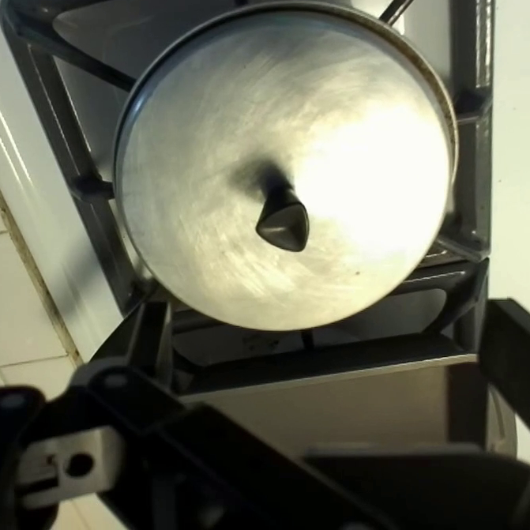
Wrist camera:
i need the depth for the stove
(A) 63.0 cm (B) 243.7 cm (C) 32.0 cm (D) 123.9 cm
Answer: C
i need the depth for the black knob
(A) 23.1 cm (B) 10.5 cm
Answer: A
i need the depth for the lid near (284,153)
(A) 12.2 cm (B) 24.8 cm
Answer: B
Do you know how wide the lid near (284,153) is?
(A) 28.2 cm (B) 14.8 cm
Answer: B
